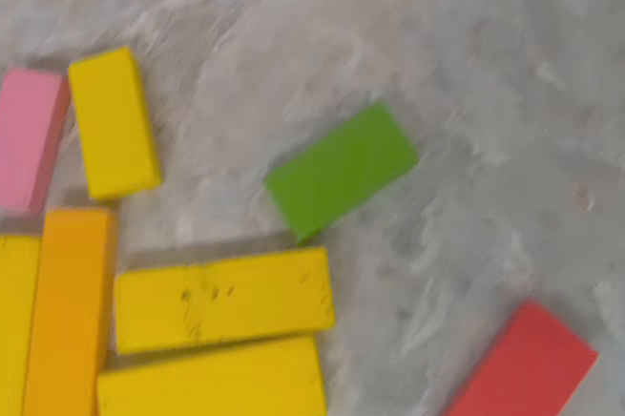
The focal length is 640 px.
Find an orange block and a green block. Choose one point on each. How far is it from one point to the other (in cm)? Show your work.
Orange block: at (82, 231), depth: about 28.3 cm
Green block: at (323, 183), depth: about 27.2 cm
Gap in the image plane: about 10.7 cm
Depth gap = 28.3 - 27.2 = 1.1 cm
Straight-line distance = sqrt(gap in the image plane^2 + depth gap^2) = sqrt(10.7^2 + 1.1^2) = 10.8 cm
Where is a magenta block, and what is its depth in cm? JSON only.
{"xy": [31, 100], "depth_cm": 30.2}
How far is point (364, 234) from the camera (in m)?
0.279
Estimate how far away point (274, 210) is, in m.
0.288
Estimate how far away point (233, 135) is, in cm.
29.9
